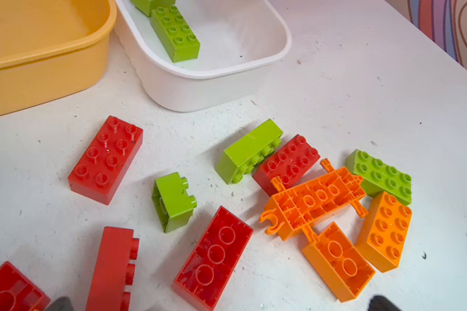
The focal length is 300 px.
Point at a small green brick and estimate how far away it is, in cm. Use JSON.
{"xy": [254, 147], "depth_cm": 26.8}
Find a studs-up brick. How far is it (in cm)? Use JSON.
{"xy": [97, 175], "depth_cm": 22.3}
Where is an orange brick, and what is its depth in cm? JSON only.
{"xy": [379, 243], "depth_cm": 25.7}
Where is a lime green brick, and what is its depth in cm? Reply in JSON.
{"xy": [174, 204], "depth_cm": 21.9}
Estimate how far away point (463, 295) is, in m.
0.279
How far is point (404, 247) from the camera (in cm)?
29.2
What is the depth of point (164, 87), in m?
0.268
